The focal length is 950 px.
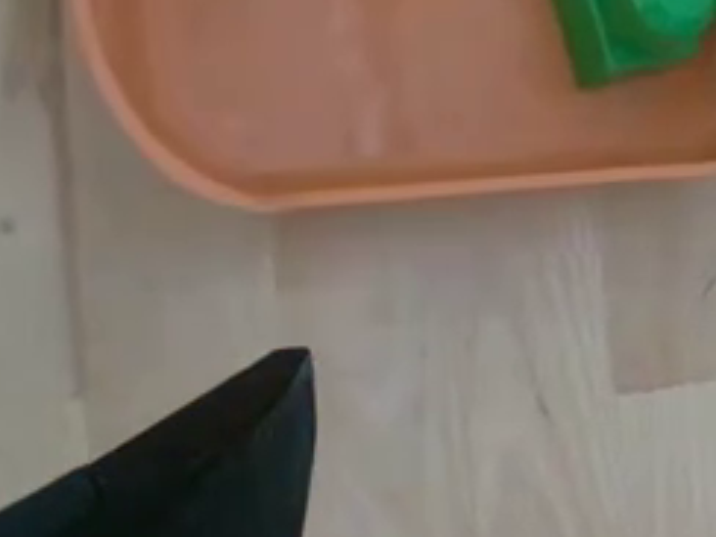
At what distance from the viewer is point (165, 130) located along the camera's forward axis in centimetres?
23.6

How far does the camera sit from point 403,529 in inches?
9.75

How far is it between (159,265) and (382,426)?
69 millimetres

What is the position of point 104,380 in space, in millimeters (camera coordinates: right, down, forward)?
(-59, 26, 233)

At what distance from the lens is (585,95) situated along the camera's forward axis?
26.6 centimetres

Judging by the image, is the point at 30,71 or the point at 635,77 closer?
the point at 30,71

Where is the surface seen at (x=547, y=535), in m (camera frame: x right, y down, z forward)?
(0.052, 0.072, 0.257)

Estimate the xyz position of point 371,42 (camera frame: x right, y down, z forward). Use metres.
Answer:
(0.004, -0.060, 0.253)

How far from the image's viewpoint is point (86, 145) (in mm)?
236

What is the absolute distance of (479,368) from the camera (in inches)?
10.07

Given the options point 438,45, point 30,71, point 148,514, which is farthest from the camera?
point 438,45

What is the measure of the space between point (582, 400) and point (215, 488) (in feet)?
0.652

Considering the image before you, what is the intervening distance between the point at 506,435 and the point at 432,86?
96 mm

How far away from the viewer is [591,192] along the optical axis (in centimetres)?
26.7

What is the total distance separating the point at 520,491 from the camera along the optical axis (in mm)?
256

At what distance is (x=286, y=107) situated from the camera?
0.806ft

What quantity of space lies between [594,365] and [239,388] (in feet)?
0.609

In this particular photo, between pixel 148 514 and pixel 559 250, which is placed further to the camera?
pixel 559 250

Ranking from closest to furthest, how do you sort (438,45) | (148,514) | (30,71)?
(148,514) < (30,71) < (438,45)

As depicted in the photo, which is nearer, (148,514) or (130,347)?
(148,514)

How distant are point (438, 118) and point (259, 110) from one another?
0.048 metres

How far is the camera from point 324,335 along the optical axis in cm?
24.6

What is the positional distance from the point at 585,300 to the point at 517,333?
23 millimetres
